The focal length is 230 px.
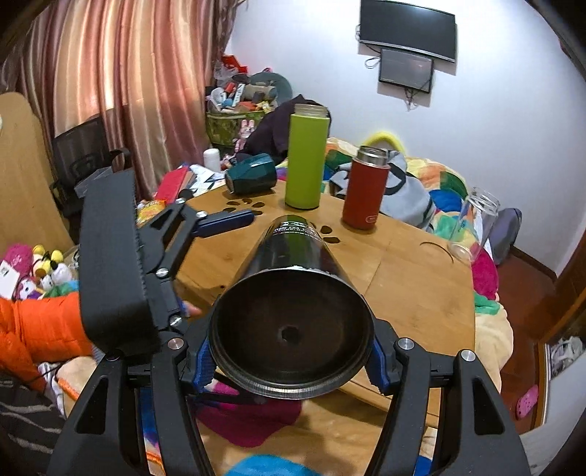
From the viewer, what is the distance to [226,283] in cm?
24.2

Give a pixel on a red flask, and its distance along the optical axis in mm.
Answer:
(364, 186), 314 mm

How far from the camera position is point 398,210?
510 mm

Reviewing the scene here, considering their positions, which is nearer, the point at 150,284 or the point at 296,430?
the point at 150,284

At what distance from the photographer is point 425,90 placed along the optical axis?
1097 millimetres

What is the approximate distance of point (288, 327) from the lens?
10.0 centimetres

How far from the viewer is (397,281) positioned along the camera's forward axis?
26.2cm

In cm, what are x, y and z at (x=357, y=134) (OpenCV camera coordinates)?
(57.7, -89.6, 165.9)

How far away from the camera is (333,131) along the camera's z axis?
69.09 inches

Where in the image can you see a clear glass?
(476,223)

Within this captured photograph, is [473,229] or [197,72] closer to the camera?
[473,229]

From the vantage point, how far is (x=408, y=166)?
35.64 inches

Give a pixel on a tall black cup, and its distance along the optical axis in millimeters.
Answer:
[293,293], 99 millimeters

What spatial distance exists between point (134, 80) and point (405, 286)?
6.485 feet

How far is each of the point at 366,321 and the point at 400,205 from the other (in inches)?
20.55

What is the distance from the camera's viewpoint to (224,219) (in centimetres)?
18.8

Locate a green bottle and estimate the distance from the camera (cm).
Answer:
(306, 161), 34.9 cm

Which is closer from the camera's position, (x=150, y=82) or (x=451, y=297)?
(x=451, y=297)

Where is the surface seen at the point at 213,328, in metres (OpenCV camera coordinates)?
(-0.030, 0.034, 0.083)

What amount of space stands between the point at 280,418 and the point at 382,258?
24.0 cm

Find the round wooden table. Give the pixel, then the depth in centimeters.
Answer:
(414, 293), 24.6 centimeters

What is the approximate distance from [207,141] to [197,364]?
218.3cm

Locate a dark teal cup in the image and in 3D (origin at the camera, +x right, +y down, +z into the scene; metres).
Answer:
(253, 177), at (-0.064, -0.122, 0.406)
